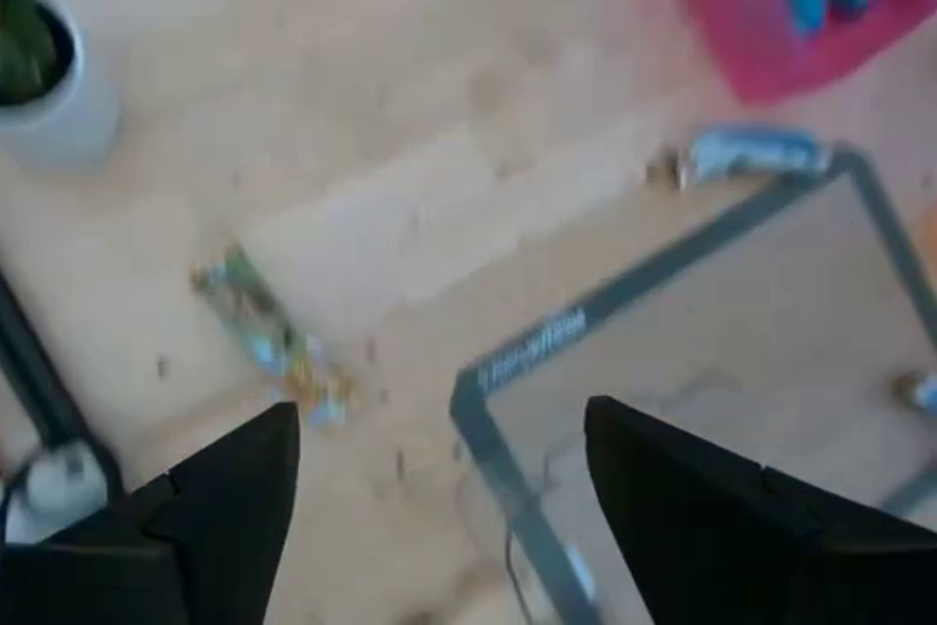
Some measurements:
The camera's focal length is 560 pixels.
Prompt: Plotting raw top-origin pixel (x, y) centers on a standard y-up chart, which point sits nearer the chart's top, the tan-green bar at pixel (268, 339) or the plant at pixel (0, 70)?
Response: the tan-green bar

Prompt: To place a cup beside the tan-green bar at pixel (268, 339) on the side away from the plant at pixel (0, 70), should it go right or left of the tan-green bar at pixel (268, 339) in the image?
Response: right

Prompt: If you had to point to where the tan-green bar at pixel (268, 339) is, would you point left or right of centre?
Response: left

Prompt: Would swinging the camera left bring the plant at pixel (0, 70) closer to the middle of the image?
Response: yes

